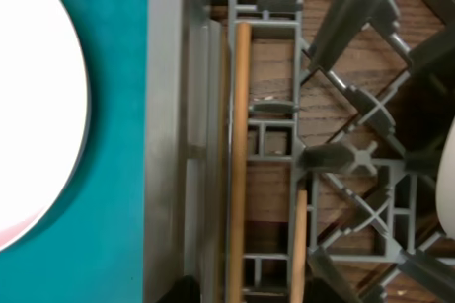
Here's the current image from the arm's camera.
The gripper's remaining advance to be level with the pale pink plate near (13,95) is 114 mm.
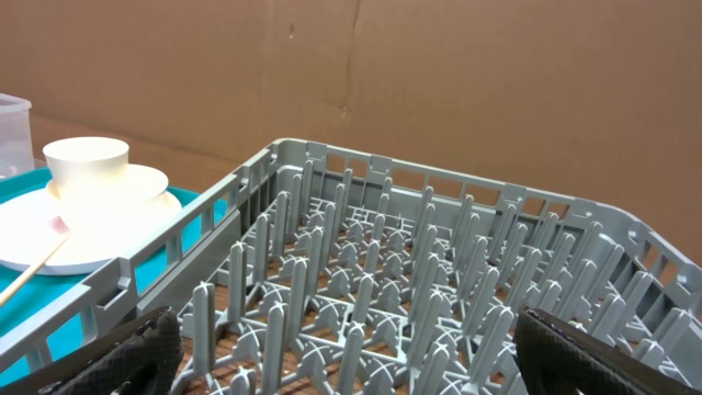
The gripper's remaining advance to be level with the round white plate near (33,228) is 234 mm.
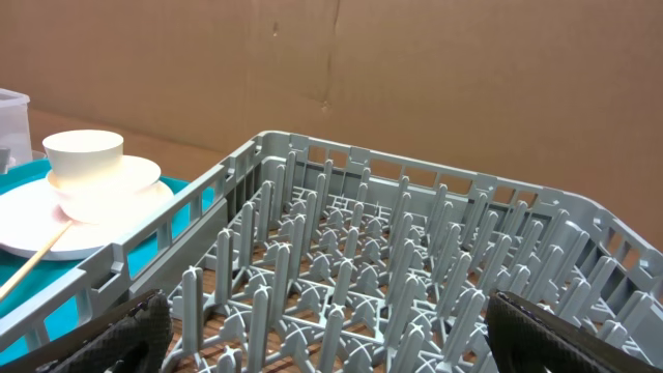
The gripper's remaining advance to be level with the round white plate near (33,217) is 237 mm.
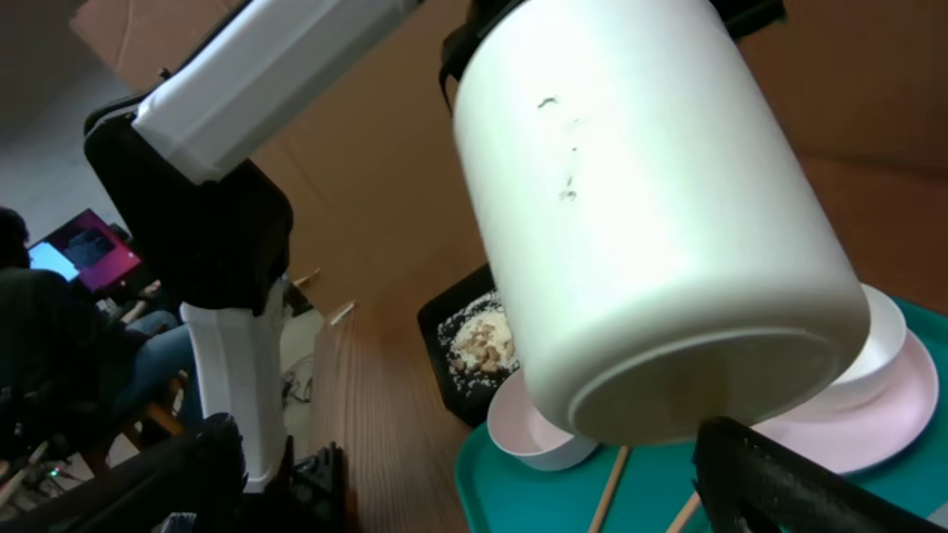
The gripper's remaining advance to be level with the pale pink plate near (848,438) is 191 mm.
